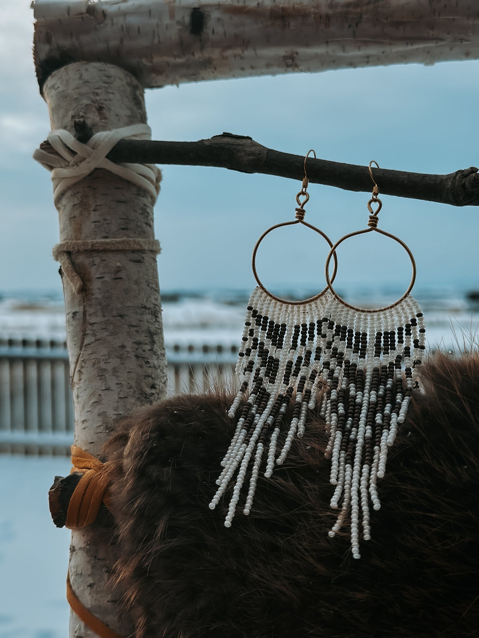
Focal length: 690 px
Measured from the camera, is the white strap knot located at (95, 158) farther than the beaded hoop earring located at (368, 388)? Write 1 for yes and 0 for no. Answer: 1
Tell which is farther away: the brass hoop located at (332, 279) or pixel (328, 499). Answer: the brass hoop located at (332, 279)
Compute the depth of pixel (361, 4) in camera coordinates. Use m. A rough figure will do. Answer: 0.26 meters
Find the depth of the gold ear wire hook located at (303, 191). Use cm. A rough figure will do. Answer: 24 centimeters
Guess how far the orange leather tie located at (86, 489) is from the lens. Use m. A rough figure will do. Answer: 0.23 meters
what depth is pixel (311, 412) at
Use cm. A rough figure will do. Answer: 22 centimeters
